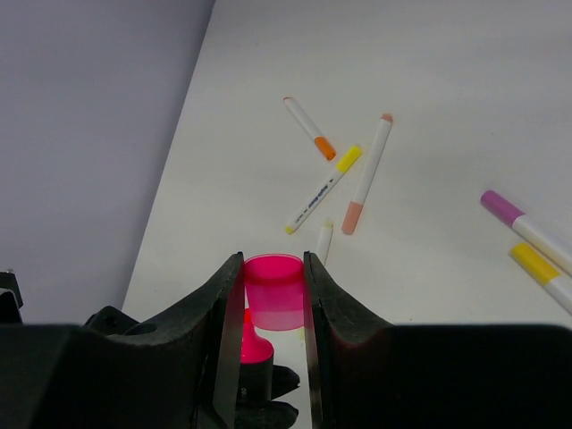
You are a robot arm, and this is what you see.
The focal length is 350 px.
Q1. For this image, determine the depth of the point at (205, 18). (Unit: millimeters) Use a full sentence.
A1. The distance between the lens and the point at (205, 18) is 684 mm.

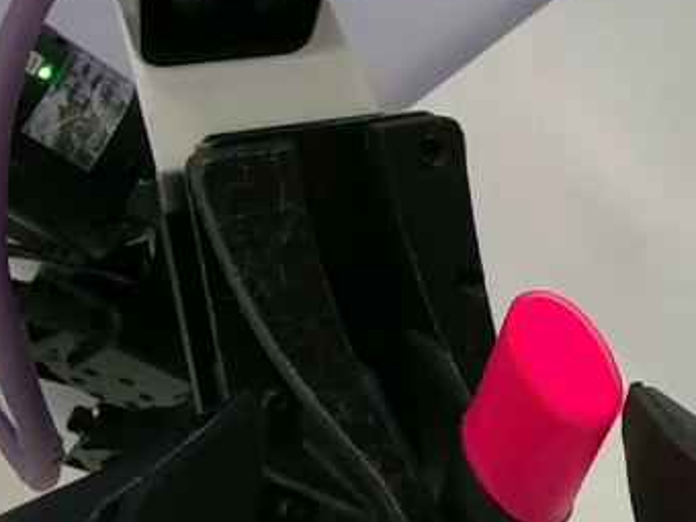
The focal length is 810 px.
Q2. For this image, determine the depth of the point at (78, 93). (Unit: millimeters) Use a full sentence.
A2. The distance between the lens and the point at (78, 93) is 254 mm.

